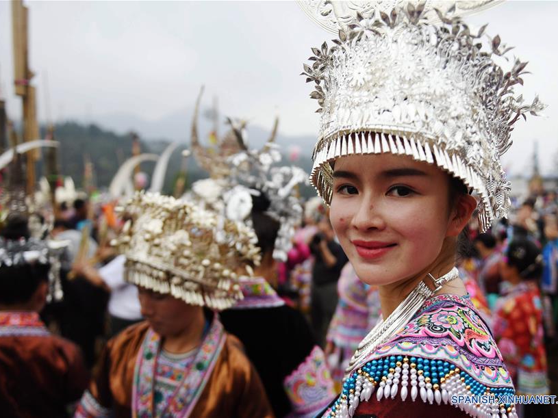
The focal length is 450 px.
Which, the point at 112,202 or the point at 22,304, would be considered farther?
the point at 112,202

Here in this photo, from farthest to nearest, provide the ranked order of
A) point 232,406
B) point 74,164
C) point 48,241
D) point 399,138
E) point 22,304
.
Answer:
1. point 74,164
2. point 48,241
3. point 22,304
4. point 232,406
5. point 399,138

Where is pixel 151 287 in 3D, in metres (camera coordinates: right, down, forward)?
(-0.64, 0.40, 2.28)

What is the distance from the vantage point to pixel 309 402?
254 centimetres

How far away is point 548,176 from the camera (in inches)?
1129

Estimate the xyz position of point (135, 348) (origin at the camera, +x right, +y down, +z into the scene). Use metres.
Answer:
(-0.78, 0.76, 2.48)

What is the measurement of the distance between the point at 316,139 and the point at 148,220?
4.38 feet

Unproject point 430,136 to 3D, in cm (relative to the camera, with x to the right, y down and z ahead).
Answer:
(39, -19, 116)

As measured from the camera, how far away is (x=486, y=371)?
1091 mm

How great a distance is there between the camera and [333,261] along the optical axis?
20.6ft

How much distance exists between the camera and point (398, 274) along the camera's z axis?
1227mm

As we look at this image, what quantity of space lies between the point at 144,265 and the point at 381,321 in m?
1.31

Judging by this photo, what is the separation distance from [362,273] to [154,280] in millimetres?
1351

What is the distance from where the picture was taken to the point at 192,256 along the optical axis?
2343mm

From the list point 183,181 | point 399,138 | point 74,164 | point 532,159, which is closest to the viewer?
point 399,138

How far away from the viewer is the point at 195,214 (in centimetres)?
241

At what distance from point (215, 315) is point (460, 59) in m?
1.88

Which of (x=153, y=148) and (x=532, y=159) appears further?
(x=153, y=148)

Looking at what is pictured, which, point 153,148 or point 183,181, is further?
point 153,148

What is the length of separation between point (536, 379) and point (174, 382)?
3.01m

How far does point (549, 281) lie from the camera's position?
6.68 m

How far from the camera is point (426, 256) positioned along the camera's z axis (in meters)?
1.23

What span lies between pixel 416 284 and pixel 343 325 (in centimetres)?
326
